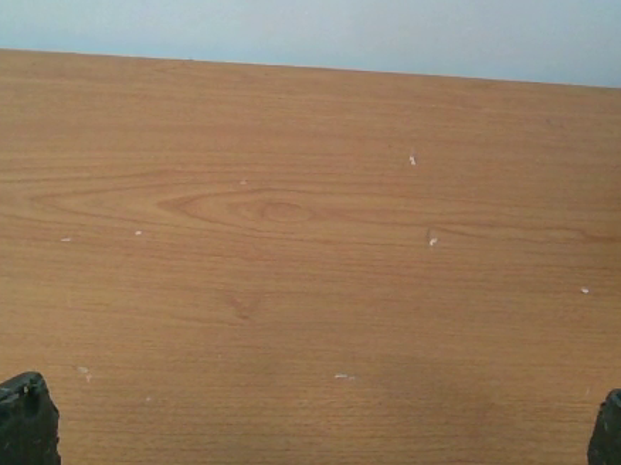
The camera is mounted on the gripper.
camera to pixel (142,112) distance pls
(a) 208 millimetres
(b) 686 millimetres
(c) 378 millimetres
c
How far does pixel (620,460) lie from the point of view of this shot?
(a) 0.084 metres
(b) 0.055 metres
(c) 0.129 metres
a
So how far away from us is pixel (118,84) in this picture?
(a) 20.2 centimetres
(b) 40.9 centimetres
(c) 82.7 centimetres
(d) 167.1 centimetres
b
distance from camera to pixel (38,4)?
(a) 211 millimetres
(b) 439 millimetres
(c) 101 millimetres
b
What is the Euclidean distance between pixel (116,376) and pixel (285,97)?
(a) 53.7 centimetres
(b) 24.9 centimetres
b
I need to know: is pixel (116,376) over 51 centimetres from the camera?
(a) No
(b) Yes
a
